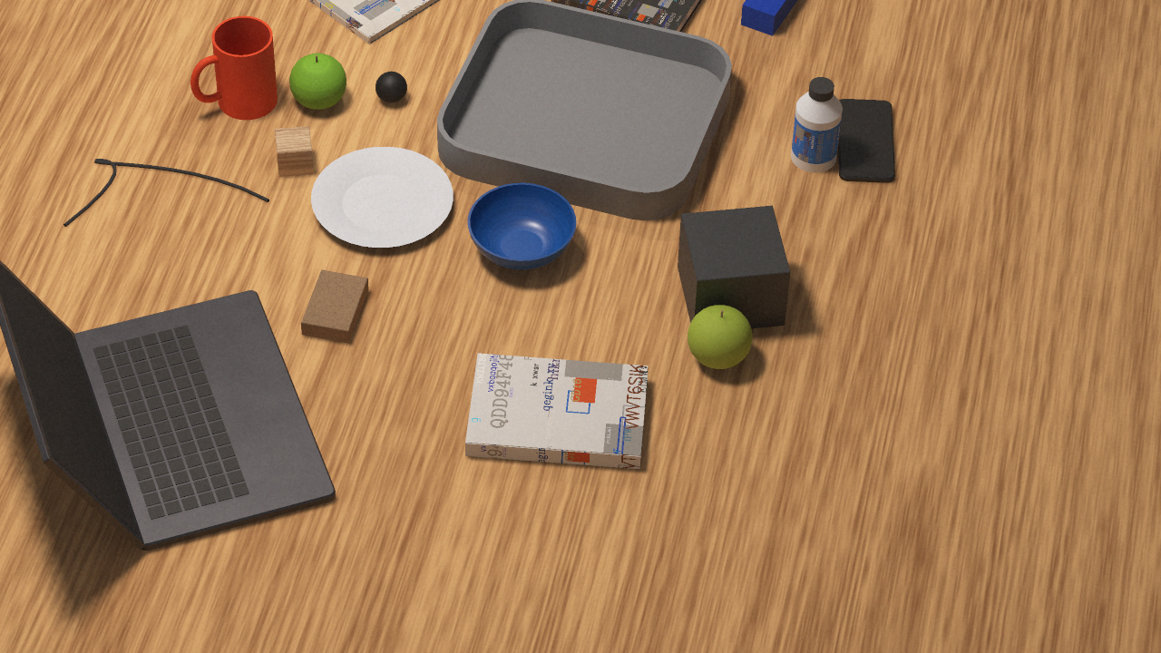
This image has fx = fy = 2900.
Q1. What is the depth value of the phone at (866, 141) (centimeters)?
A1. 358

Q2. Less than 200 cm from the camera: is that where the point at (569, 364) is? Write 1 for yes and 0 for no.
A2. 0

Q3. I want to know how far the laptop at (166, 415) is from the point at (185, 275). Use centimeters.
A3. 23

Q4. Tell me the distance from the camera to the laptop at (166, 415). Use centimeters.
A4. 325

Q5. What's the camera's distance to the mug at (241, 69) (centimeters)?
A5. 353

